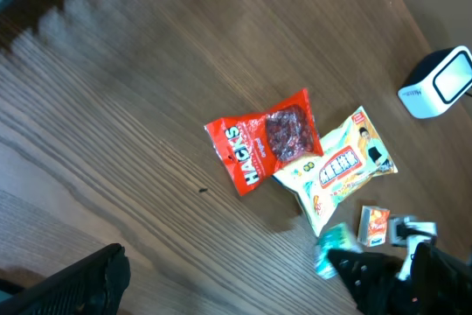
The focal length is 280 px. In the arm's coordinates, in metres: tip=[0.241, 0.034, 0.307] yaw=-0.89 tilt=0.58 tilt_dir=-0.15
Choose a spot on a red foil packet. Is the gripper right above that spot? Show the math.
Red foil packet: pixel (261, 140)
Where the gripper would land: (165, 165)
Error right in the picture ~ 0.128 m
Error up in the picture ~ 0.035 m
Picture right, in the arm's axes = (cos(yaw), sin(yaw)) = (cos(-0.89), sin(-0.89)) = (0.629, -0.777)
Picture up, in the arm's axes = (-sin(yaw), cos(yaw)) = (0.777, 0.629)
Move = error right * picture right + error up * picture up = 0.128 * (0.629, -0.777) + 0.035 * (0.777, 0.629) = (0.108, -0.077) m
New position = tip + move = (0.241, 0.034) + (0.108, -0.077) = (0.349, -0.043) m
Length of the move = sqrt(0.108**2 + (-0.077)**2) = 0.133 m
Lined up (within 0.02 m)? 0.133 >= 0.02, so no
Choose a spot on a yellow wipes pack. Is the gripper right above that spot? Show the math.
Yellow wipes pack: pixel (323, 178)
Where the gripper would land: (165, 165)
Error right in the picture ~ 0.244 m
Error up in the picture ~ -0.026 m
Picture right, in the arm's axes = (cos(yaw), sin(yaw)) = (cos(-0.89), sin(-0.89)) = (0.629, -0.777)
Picture up, in the arm's axes = (-sin(yaw), cos(yaw)) = (0.777, 0.629)
Move = error right * picture right + error up * picture up = 0.244 * (0.629, -0.777) + (-0.026) * (0.777, 0.629) = (0.133, -0.206) m
New position = tip + move = (0.241, 0.034) + (0.133, -0.206) = (0.374, -0.172) m
Length of the move = sqrt(0.133**2 + (-0.206)**2) = 0.245 m
Lined up (within 0.02 m)? 0.245 >= 0.02, so no
